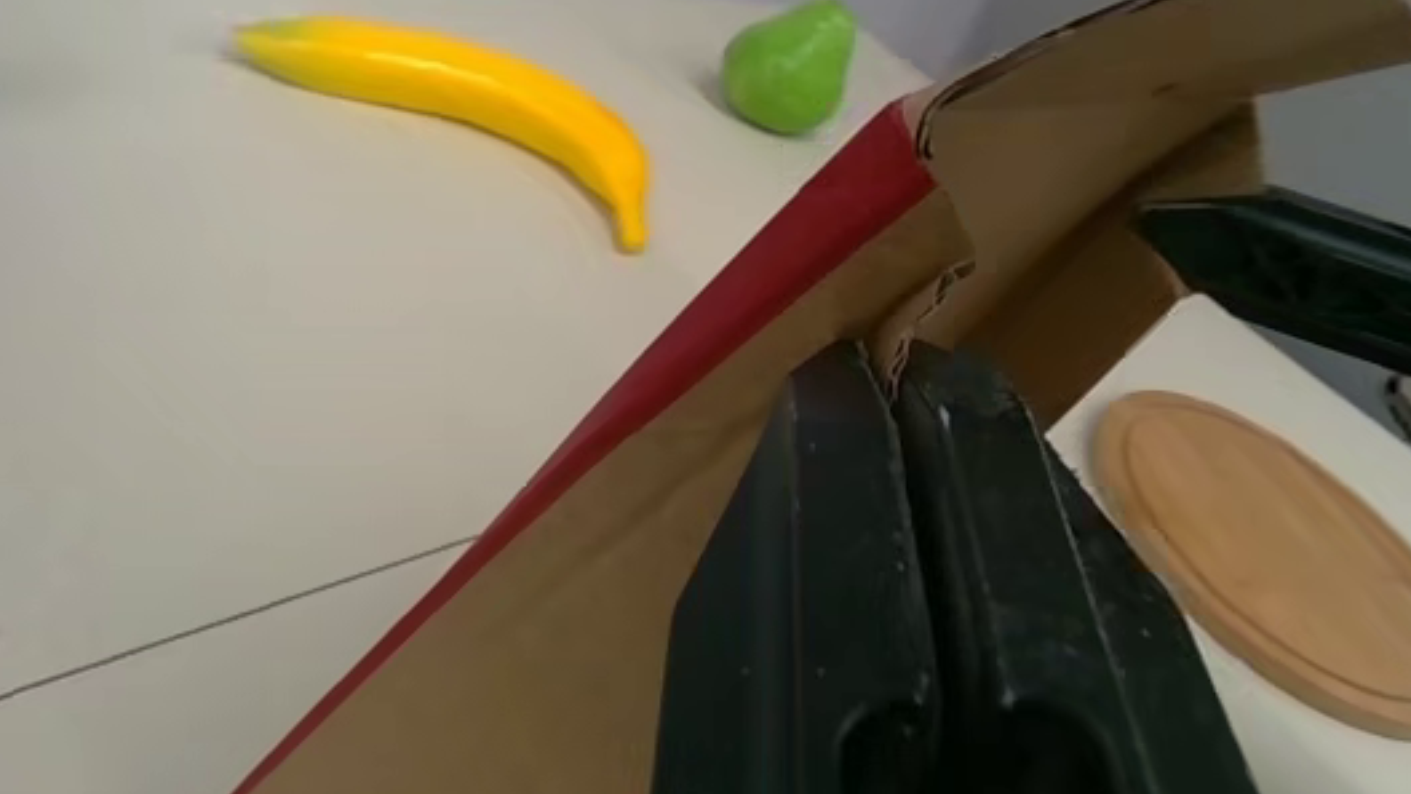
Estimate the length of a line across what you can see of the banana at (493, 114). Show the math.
True span ≈ 16.8 cm
Edges: (301, 19), (646, 190)
Apparent span = √((646 - 301)² + (190 - 19)²) = 385 px
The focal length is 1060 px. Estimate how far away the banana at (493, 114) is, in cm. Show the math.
Distance = focal length × true span / apparent span = 1060 × 16.8 / 385 = 46.3 cm
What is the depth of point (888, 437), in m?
0.074
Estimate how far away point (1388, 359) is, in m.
0.236
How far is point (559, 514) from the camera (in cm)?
11.7
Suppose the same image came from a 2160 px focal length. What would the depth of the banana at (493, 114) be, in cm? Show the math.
Distance = focal length × true span / apparent span = 2160 × 16.8 / 385 = 94.3 cm
